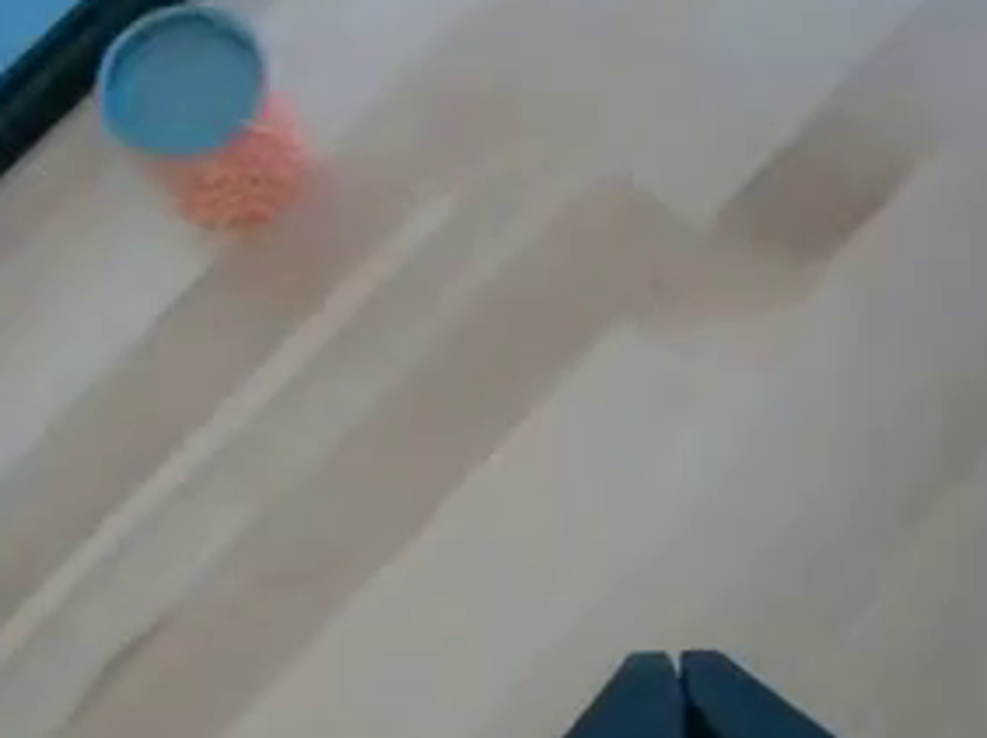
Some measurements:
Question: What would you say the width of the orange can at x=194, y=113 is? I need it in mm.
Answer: Approx. 57 mm

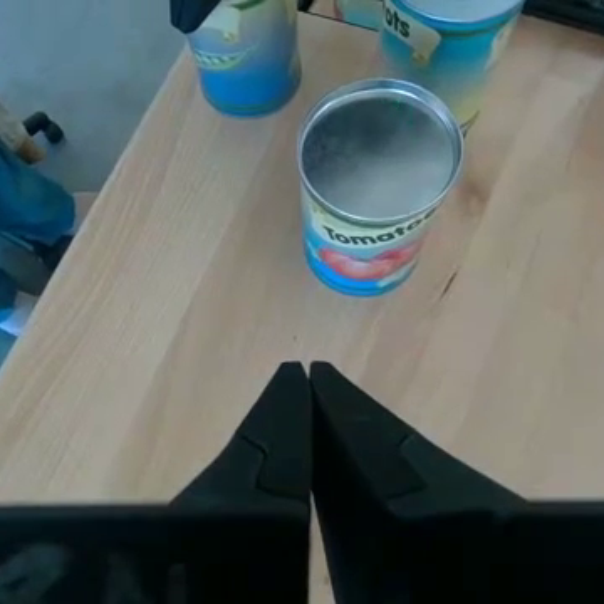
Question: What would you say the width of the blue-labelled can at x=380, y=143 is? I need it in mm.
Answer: Approx. 59 mm

